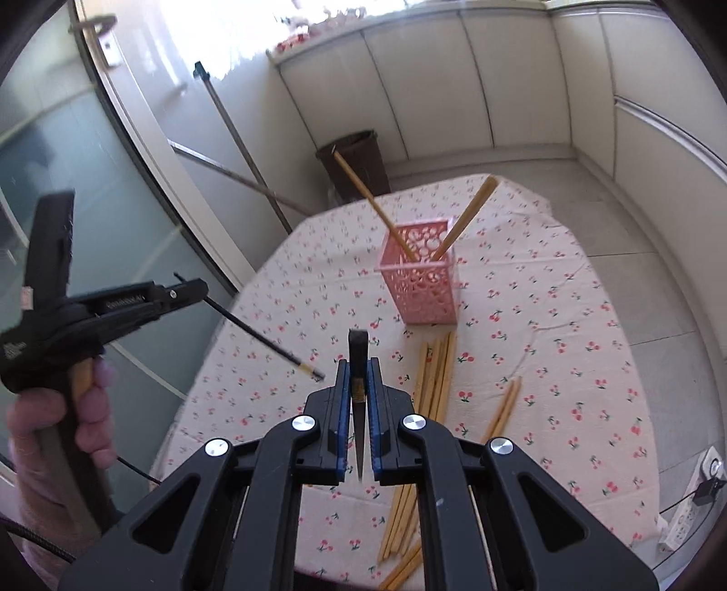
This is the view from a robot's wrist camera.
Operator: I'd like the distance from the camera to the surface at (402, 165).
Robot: Estimated at 1180mm.
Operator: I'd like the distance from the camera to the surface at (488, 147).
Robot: Estimated at 1008mm.
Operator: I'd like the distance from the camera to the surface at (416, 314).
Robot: Estimated at 322mm.
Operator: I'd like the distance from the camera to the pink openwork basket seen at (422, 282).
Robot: Estimated at 277mm.
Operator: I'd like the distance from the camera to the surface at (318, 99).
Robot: Estimated at 983mm.
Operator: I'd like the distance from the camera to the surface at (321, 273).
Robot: Estimated at 475mm.
